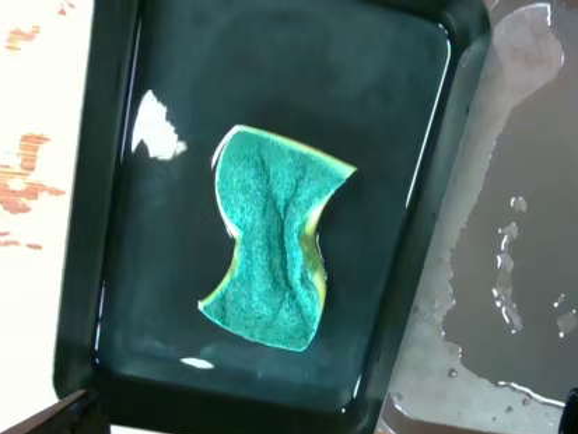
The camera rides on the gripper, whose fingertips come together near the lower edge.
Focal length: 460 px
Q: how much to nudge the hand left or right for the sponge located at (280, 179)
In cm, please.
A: 3cm left, approximately.
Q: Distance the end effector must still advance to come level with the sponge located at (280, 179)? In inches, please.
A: The sponge located at (280, 179) is 6in ahead.
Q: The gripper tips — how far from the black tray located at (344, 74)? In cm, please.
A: That's about 21cm.
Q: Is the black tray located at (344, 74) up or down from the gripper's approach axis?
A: The gripper should go up.
